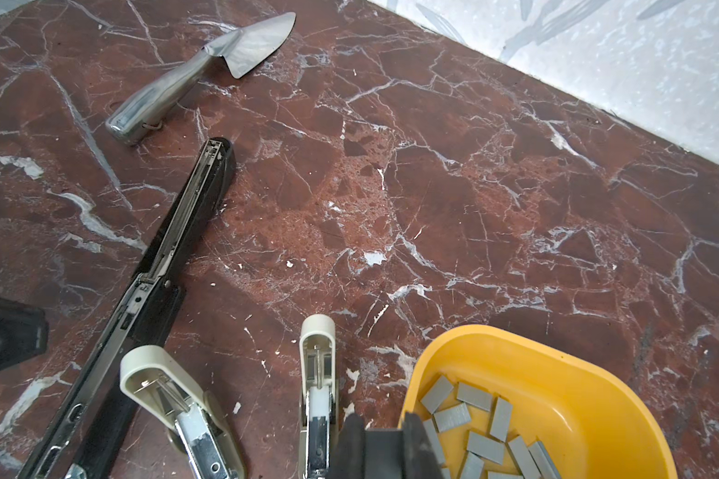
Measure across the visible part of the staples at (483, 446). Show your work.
True size: about 2.8 cm
Edge pixels: (468, 441), (503, 454)
Size in the image = sqrt((503 - 468)^2 + (454 - 441)^2) = 37 px
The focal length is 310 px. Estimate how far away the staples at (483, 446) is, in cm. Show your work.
Distance = focal length * true size / size in the image = 310 * 2.8 / 37 = 23.5 cm
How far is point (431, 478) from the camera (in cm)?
6.6
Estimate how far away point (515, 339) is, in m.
0.209
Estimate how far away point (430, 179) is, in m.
0.347
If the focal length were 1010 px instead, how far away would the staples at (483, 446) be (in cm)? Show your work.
Distance = focal length * true size / size in the image = 1010 * 2.8 / 37 = 76.4 cm
